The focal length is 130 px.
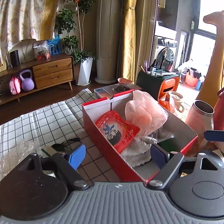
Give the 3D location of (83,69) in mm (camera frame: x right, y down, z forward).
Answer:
(-394, -574, 1655)

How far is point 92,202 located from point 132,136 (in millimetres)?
295

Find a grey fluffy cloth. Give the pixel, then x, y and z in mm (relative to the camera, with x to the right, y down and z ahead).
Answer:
[137, 150], at (63, 97, 313)

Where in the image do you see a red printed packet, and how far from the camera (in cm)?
(118, 130), 36.9 cm

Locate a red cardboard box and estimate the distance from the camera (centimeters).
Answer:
[100,136], 30.4 centimeters

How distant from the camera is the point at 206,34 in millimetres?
1750

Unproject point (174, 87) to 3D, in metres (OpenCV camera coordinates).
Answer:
(0.329, -0.133, 0.613)

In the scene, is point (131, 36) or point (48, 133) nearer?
point (48, 133)

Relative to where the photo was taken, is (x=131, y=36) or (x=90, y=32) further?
(x=90, y=32)

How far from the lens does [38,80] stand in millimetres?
1367

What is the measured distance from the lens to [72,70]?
1.580 meters

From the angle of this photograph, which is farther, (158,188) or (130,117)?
(130,117)

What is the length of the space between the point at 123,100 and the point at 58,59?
1.301m

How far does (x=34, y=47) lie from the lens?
1229mm

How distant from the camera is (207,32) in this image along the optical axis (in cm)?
172.0

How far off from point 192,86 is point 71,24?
2.468 m

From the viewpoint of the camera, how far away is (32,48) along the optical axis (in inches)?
54.03

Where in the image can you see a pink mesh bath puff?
(145, 113)

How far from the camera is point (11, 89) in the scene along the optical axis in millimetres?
1204

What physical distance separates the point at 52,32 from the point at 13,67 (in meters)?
0.681

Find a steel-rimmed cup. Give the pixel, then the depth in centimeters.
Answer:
(201, 112), 34.2 centimeters

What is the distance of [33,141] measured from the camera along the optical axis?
0.388 m

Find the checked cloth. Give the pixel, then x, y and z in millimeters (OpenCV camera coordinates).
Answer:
[33, 124], at (-323, 48, 460)
